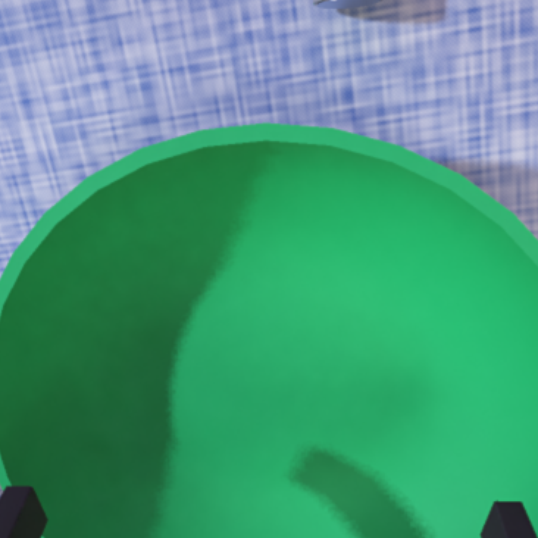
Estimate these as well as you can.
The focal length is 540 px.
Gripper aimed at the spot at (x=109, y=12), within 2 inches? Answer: no
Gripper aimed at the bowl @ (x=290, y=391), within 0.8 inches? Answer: yes
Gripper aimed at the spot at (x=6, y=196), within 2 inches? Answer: no
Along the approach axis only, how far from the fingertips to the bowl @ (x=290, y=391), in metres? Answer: The bowl @ (x=290, y=391) is 0.040 metres ahead.
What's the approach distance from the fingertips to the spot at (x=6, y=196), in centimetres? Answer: 6.4 centimetres forward.
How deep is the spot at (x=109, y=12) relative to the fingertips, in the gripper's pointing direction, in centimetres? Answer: The spot at (x=109, y=12) is 7.4 centimetres ahead.
